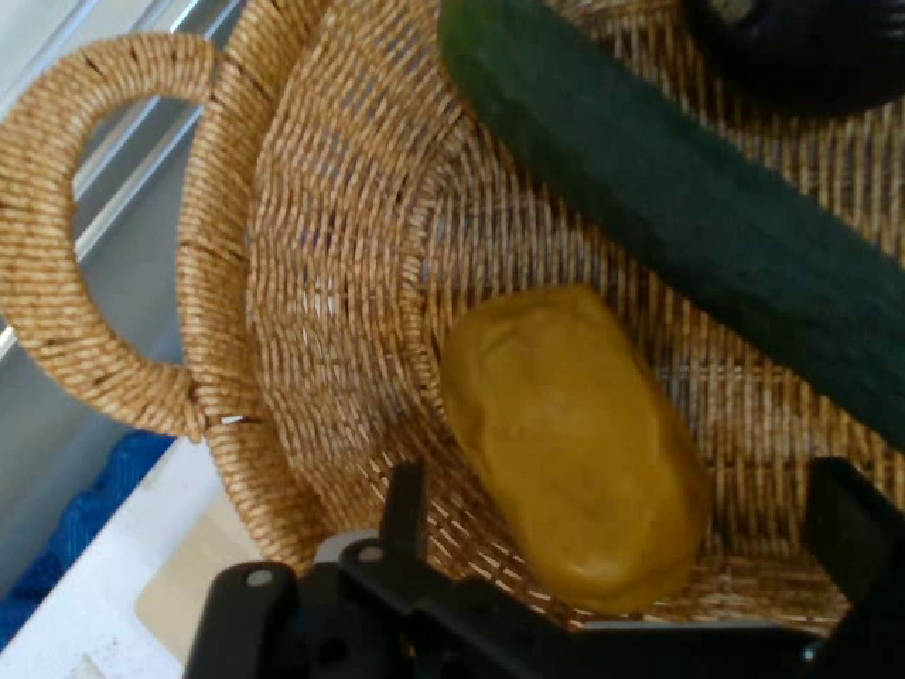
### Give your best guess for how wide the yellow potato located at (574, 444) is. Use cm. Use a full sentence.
The span of the yellow potato located at (574, 444) from edge to edge is 5.2 cm.

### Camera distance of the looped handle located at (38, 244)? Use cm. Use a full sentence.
Looking through the camera, the looped handle located at (38, 244) is about 19.2 cm away.

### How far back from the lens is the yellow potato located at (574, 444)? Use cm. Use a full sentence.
The range from the camera to the yellow potato located at (574, 444) is 21.5 cm.

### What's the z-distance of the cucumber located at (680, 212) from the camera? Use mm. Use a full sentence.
The camera sees the cucumber located at (680, 212) at a depth of 222 mm.

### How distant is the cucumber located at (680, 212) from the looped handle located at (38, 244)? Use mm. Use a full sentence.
The vector from the looped handle located at (38, 244) to the cucumber located at (680, 212) has a length of 155 mm.

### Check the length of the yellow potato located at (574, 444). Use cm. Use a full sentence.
Based on the photo, the length of the yellow potato located at (574, 444) is estimated at 9.0 cm.

